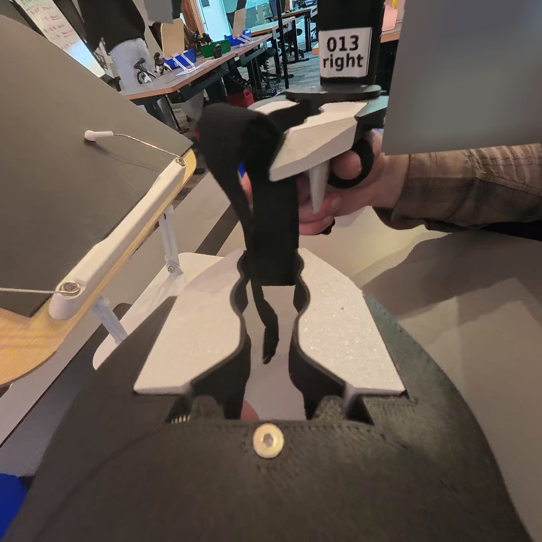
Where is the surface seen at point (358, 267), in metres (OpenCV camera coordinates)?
(0.130, -0.005, 0.360)

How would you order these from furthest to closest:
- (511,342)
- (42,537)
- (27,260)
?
(511,342) → (27,260) → (42,537)

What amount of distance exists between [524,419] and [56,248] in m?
0.42

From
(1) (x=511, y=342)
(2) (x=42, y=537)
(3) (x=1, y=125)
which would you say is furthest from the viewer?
(1) (x=511, y=342)

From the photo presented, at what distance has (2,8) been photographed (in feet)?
15.45

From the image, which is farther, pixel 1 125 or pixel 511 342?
pixel 511 342

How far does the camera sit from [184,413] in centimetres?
6.4

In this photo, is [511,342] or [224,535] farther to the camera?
[511,342]

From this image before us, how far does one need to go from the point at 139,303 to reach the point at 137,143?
0.768ft

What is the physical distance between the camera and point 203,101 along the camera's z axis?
314.2 centimetres

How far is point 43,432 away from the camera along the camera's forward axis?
11.35 inches

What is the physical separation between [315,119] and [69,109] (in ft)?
0.94

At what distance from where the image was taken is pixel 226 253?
0.44 meters

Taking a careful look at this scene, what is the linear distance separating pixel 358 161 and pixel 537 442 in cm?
27.4

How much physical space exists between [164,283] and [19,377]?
26.0 centimetres

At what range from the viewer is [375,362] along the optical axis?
6.9 centimetres

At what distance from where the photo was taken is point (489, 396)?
0.23 m

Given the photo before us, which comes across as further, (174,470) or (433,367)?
(433,367)

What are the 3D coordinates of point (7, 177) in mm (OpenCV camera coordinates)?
(-213, -75, 197)

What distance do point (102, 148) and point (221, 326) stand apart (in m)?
0.28

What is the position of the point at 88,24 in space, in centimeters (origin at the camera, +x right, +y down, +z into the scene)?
(-141.9, -191.5, 190.0)

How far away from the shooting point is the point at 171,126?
284.0 cm

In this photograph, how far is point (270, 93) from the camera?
367.2cm
